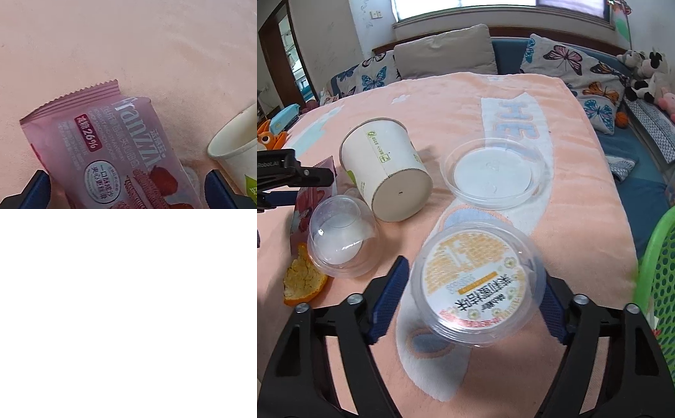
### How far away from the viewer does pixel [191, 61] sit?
Roughly 0.192 metres.

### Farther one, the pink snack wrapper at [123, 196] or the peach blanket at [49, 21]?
Looks like the peach blanket.

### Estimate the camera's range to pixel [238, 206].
About 0.079 metres from the camera.

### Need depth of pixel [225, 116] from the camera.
Maybe 0.179 metres.

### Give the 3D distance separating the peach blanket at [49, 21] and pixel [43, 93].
approx 0.062 metres

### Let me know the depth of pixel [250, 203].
Estimated at 0.081 metres.

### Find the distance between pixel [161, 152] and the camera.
Maybe 0.117 metres.

